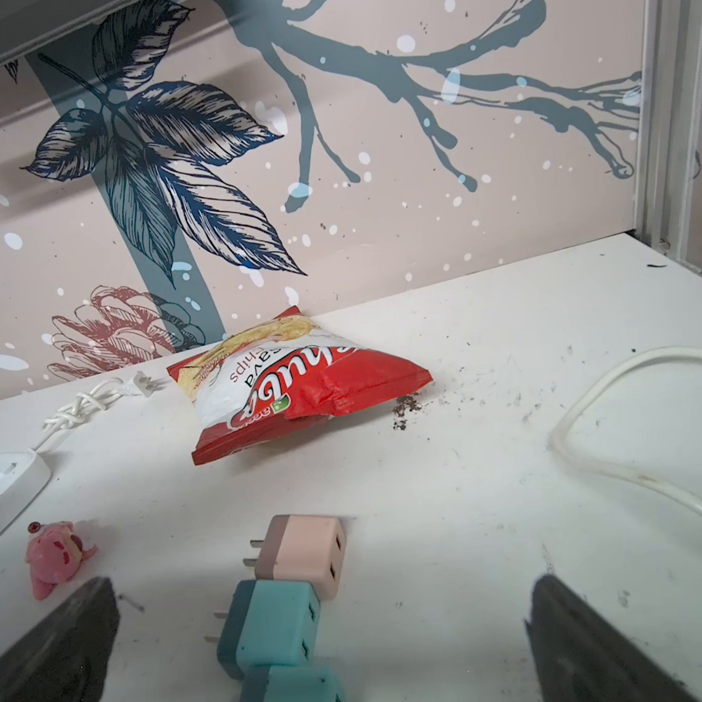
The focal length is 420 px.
- Counting items across the picture from one side, which side, right or left, should you count from for the pink pig to be counted after the blue socket block at (268, 636)?
= right
- In a mirrored, selfie-style preview of this shot, which way from the pink pig is the blue socket block at (268, 636): right or left?
= left
